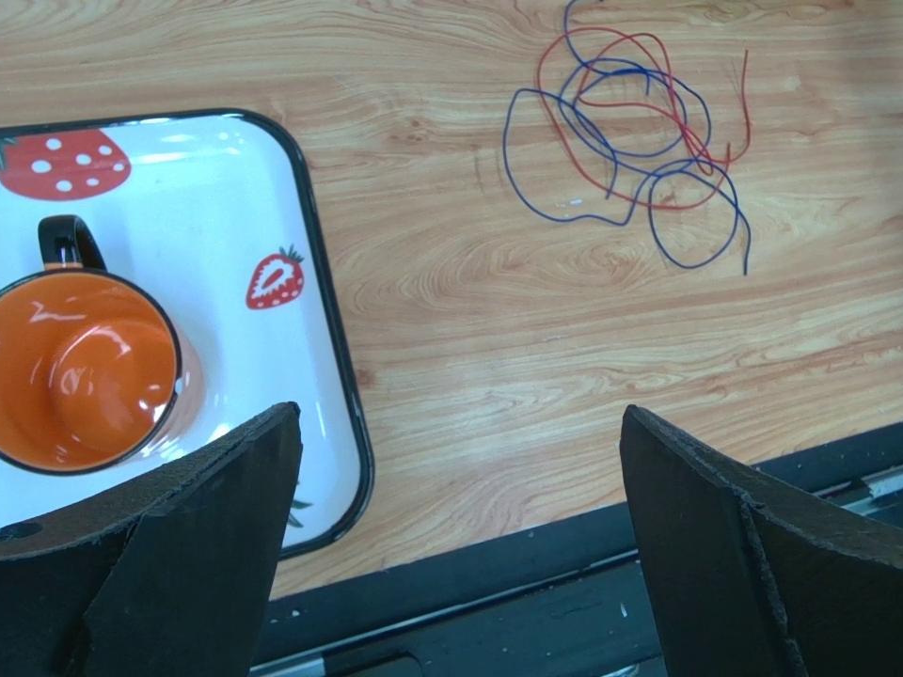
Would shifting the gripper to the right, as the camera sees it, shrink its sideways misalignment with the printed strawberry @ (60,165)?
No
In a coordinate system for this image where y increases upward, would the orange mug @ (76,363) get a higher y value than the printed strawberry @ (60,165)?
No
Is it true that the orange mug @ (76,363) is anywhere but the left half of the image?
No
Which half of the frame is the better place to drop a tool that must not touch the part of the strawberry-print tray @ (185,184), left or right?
Right
